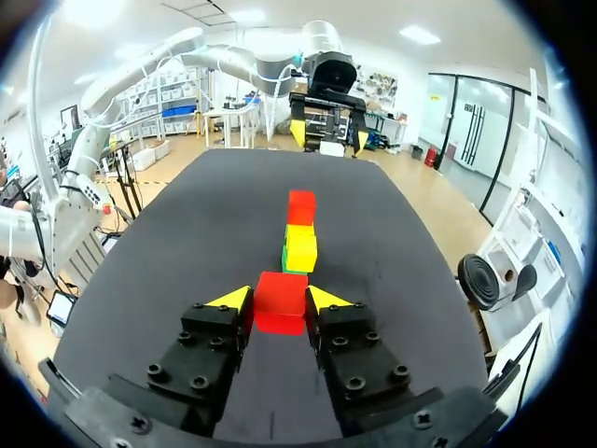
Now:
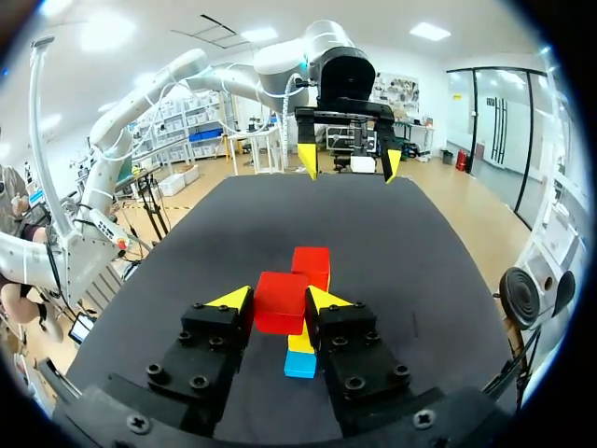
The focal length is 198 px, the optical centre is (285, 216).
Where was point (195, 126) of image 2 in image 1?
[169, 101]
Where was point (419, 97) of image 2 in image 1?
[396, 93]
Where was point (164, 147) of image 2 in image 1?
[137, 121]
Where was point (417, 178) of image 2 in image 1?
[385, 167]
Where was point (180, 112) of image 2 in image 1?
[155, 87]
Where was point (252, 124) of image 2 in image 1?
[227, 103]
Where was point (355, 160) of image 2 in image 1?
[325, 145]
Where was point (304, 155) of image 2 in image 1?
[297, 131]
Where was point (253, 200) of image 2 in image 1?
[235, 169]
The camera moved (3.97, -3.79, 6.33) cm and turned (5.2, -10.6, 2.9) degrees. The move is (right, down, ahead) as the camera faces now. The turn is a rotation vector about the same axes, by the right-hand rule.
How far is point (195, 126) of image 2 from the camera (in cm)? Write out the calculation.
In image 1: (169, 101)
Lens distortion: too large to triangulate
Estimated depth ~ 409.5 cm
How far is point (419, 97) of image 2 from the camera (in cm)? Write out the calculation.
In image 1: (396, 93)
Lens distortion: too large to triangulate
Estimated depth ~ 306.8 cm
